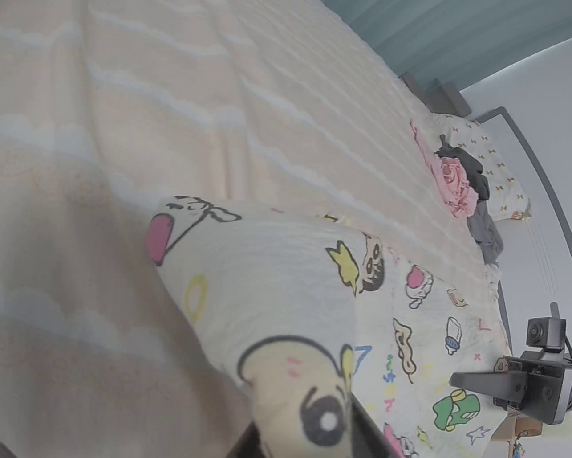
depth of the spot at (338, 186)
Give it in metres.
approximately 0.229 m
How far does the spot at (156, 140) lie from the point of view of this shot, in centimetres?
approximately 12.8 cm
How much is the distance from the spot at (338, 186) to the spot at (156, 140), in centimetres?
approximately 16.5 cm
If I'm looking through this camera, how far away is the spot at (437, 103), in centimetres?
approximately 131.4 cm
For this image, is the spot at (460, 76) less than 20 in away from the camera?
no
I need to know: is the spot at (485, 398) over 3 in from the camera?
yes
